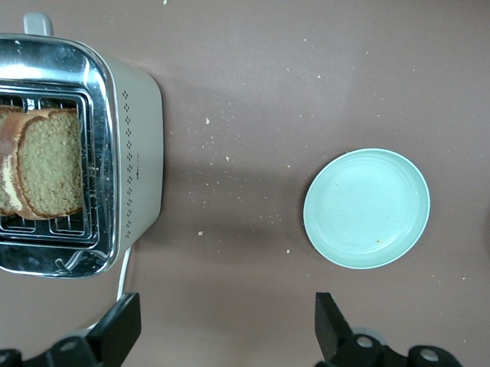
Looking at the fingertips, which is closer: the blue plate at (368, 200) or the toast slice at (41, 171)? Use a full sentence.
Among the blue plate and the toast slice at (41, 171), the end effector's fingertips are closer to the toast slice.
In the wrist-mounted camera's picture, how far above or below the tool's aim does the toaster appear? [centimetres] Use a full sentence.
Relative to where the jaws point in the wrist view, the toaster is 15.8cm up.
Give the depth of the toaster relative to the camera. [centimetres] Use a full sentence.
The z-distance from the camera to the toaster is 27.1cm.
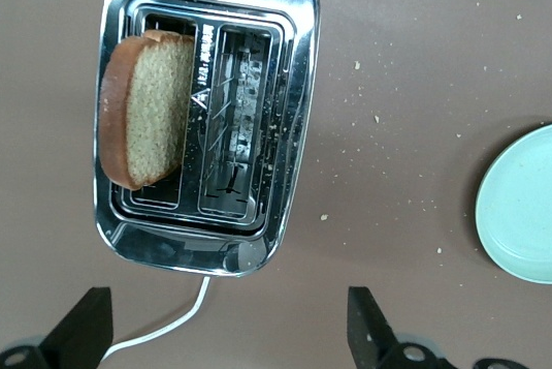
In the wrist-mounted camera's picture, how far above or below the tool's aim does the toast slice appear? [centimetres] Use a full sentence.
Relative to where the jaws point in the wrist view, the toast slice is 9.3cm up.
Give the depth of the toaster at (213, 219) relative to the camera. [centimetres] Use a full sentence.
The z-distance from the camera to the toaster is 30.2cm.
